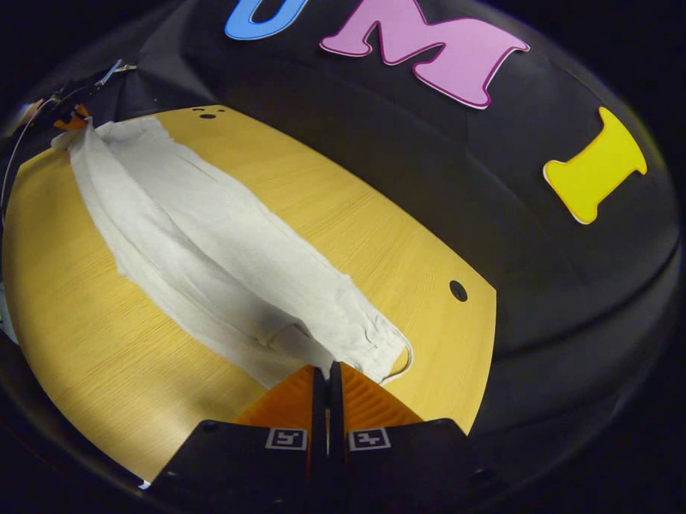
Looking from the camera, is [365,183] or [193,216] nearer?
[193,216]

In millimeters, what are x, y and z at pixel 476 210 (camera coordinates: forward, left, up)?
(446, -284, 110)

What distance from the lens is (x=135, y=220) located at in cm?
20.4

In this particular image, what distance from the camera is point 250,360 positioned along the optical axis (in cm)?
18.6

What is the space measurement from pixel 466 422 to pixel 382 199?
0.541 metres

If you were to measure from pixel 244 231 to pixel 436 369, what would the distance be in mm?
346

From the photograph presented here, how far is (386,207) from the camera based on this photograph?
53.5 cm

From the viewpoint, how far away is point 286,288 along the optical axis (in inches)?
10.56

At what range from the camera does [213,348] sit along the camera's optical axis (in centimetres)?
18.1

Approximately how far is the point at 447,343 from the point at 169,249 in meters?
0.410

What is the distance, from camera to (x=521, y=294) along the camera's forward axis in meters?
0.497

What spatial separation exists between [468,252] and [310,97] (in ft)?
1.827

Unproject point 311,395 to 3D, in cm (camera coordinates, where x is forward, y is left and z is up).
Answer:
(9.5, 1.3, -7.4)

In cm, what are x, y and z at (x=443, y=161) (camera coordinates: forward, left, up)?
(41.0, -20.0, 21.1)

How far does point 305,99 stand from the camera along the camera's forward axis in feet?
1.452

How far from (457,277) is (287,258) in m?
0.377

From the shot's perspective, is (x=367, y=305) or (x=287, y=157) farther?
(x=287, y=157)

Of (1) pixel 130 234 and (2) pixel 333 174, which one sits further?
(2) pixel 333 174

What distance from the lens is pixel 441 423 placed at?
0.062 metres

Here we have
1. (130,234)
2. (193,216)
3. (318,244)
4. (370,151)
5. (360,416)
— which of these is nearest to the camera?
(360,416)

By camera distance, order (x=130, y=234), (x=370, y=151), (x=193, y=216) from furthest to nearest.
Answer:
1. (x=370, y=151)
2. (x=193, y=216)
3. (x=130, y=234)

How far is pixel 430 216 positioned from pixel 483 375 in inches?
15.65

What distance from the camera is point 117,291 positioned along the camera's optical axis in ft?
0.525
